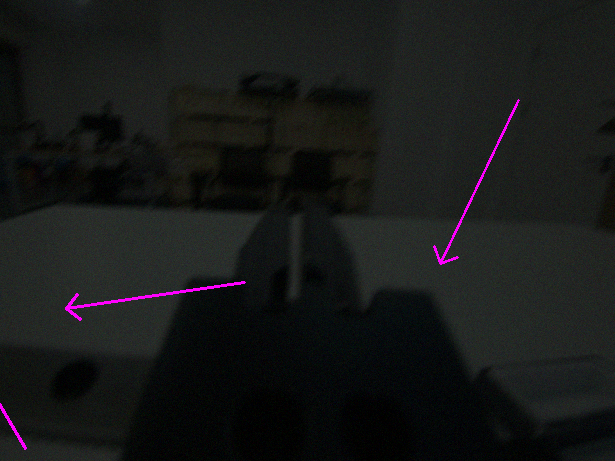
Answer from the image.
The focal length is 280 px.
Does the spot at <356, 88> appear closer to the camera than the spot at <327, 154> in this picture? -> no
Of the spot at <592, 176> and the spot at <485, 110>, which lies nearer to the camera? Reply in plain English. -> The spot at <592, 176>.
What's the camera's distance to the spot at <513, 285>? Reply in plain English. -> 0.38 meters, roughly.
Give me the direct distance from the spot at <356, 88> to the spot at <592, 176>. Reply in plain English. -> Best guess: 2.26 meters.
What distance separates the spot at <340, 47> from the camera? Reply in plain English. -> Around 3.11 meters.
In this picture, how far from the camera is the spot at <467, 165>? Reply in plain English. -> Looks like 2.87 meters.
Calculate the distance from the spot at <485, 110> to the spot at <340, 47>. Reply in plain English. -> About 1.63 meters.
